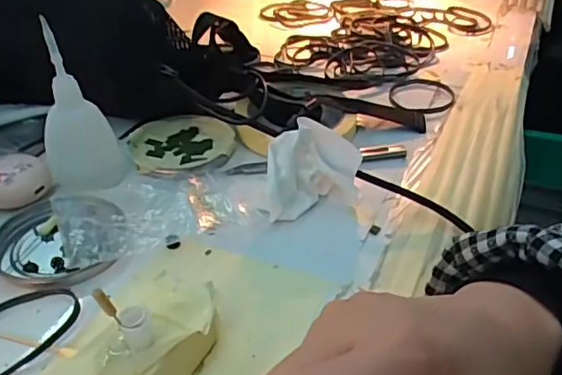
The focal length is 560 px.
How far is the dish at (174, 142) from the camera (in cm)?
43.9
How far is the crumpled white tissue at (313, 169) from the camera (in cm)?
37.9
